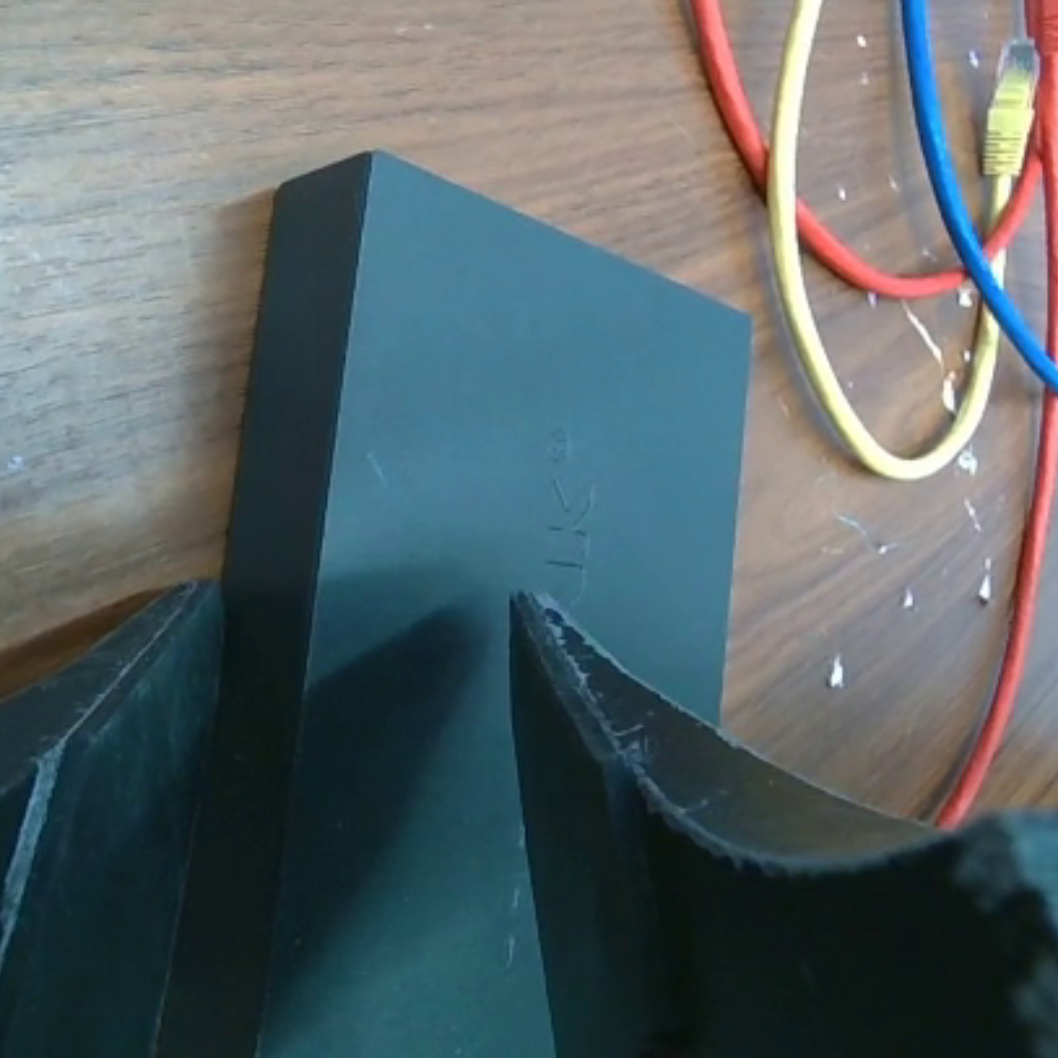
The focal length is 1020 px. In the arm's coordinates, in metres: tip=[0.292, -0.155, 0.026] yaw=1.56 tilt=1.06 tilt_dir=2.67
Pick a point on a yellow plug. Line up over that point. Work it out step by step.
Yellow plug: pixel (1009, 120)
Where the gripper would land: (361, 609)
Error right in the image ≈ 0.272 m
Error up in the image ≈ 0.141 m
Image right, in the arm's axes = (cos(yaw), sin(yaw)) = (cos(1.56), sin(1.56)) = (0.011, 1.000)
Image up, in the arm's axes = (-sin(yaw), cos(yaw)) = (-1.000, 0.011)
Move = error right * image right + error up * image up = 0.272 * (0.011, 1.000) + 0.141 * (-1.000, 0.011) = (-0.138, 0.274) m
Goal = tip + move = (0.292, -0.155) + (-0.138, 0.274) = (0.154, 0.119) m
Length of the move = sqrt((-0.138)^2 + 0.274^2) = 0.307 m
Lined up before the move (within 0.02 m)? 0.307 >= 0.02, so no
